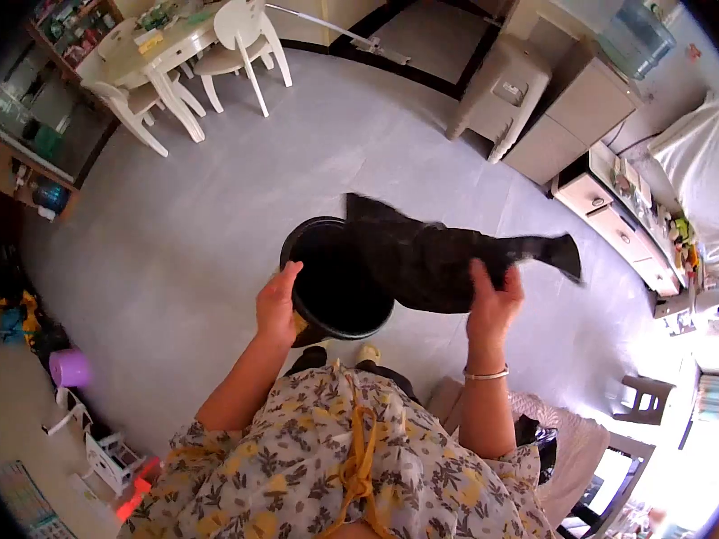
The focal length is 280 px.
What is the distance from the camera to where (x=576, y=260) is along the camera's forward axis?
10.62 inches

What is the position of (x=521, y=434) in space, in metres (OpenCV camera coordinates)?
(0.616, 0.621, 0.771)

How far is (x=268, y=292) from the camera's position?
388 mm

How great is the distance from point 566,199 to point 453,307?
5.065 feet

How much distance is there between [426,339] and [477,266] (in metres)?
1.087

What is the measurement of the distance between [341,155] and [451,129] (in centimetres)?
65.2

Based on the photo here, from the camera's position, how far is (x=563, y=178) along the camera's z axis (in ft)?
4.019

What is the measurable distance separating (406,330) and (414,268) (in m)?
1.077

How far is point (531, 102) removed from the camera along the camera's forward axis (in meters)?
0.944

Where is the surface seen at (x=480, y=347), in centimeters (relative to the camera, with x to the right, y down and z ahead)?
(14.8, 9.4, 30.5)

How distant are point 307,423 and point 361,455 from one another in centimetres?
7.4

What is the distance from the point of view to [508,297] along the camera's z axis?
0.294 m

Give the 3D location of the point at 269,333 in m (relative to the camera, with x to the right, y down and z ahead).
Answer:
(-0.121, 0.085, 0.349)

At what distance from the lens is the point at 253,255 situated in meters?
1.291

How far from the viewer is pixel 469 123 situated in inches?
48.34

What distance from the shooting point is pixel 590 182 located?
3.632 ft

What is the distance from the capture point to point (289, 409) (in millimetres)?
258

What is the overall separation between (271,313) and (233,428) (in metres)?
0.167
